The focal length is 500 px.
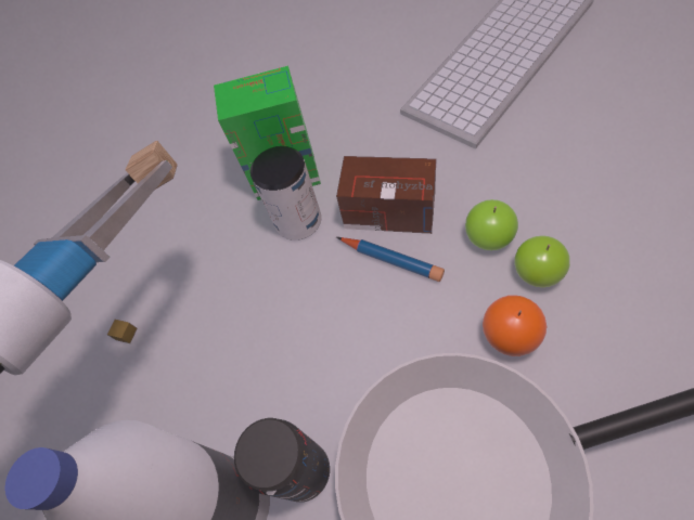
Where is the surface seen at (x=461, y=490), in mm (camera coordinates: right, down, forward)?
(116, 234, 509)

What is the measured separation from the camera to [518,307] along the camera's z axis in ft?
1.749

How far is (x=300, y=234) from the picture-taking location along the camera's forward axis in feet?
2.186

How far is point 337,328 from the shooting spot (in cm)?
61.4

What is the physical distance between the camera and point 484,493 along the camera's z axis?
19.90 inches

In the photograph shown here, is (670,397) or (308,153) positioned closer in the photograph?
(670,397)

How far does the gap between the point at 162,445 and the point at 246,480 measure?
0.325 ft

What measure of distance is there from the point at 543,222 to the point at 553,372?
0.642 feet

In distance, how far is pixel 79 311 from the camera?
2.209 feet

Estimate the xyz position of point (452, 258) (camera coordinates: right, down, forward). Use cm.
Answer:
(13.4, -0.2, 63.8)

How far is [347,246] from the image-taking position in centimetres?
66.7

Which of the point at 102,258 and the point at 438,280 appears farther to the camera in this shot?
the point at 438,280

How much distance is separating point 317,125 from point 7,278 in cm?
52.5

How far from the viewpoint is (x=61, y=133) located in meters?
0.843

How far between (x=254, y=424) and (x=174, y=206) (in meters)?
0.418

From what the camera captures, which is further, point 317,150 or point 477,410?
point 317,150

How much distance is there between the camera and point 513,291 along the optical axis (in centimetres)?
60.7
